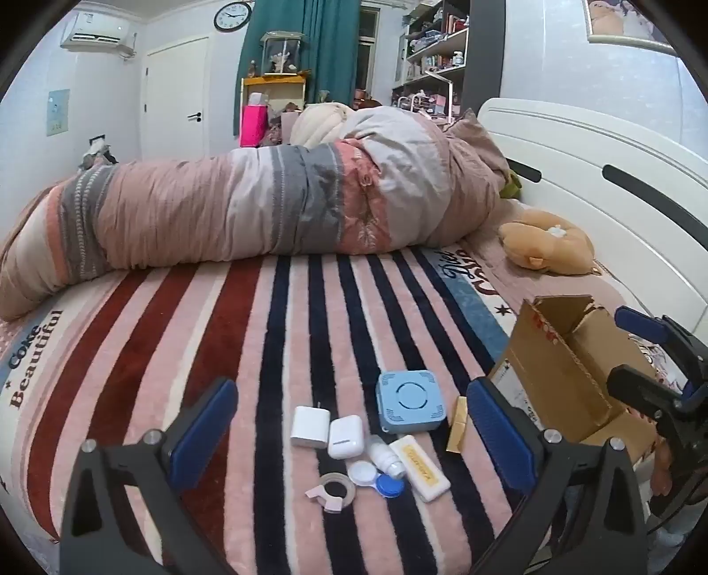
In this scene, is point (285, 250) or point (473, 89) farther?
point (473, 89)

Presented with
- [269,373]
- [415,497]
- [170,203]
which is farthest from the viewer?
[170,203]

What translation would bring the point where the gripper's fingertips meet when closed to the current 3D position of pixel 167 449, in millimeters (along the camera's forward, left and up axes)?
(-73, 55, -10)

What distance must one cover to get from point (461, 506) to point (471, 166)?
68.8cm

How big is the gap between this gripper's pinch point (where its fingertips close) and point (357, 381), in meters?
0.249

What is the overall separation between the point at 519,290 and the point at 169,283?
0.768 m

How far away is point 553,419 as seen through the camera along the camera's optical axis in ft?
0.636

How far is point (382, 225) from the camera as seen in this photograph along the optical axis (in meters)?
0.605

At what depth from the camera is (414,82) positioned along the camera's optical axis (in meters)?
1.733

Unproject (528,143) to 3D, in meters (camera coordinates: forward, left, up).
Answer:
(0.853, -0.757, 0.681)

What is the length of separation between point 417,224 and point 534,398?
1.570ft

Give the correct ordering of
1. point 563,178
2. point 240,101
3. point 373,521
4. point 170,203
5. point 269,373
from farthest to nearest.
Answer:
point 240,101 > point 563,178 > point 170,203 > point 269,373 > point 373,521

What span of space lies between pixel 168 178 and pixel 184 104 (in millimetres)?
2836

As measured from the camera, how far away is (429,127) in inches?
20.66

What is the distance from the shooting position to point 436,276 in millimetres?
622

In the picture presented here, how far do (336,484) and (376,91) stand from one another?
317.5 centimetres

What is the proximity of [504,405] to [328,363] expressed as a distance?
32.2 centimetres

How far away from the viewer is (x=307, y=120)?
1.638 meters

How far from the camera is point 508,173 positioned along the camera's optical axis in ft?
2.162

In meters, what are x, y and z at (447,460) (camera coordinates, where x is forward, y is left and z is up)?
(0.271, -0.112, -0.193)

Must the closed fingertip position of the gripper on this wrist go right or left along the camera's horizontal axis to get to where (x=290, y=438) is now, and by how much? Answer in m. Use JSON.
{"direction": "left", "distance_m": 0.075}

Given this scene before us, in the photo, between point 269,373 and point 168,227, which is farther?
point 168,227

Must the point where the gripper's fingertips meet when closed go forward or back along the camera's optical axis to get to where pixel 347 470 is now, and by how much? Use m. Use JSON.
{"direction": "forward", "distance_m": 0.128}

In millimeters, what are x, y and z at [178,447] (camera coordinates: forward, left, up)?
(60, 53, -45)

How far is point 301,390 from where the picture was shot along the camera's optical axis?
13.46 inches

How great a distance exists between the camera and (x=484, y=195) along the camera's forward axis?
598 millimetres

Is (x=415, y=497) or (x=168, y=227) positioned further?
(x=168, y=227)
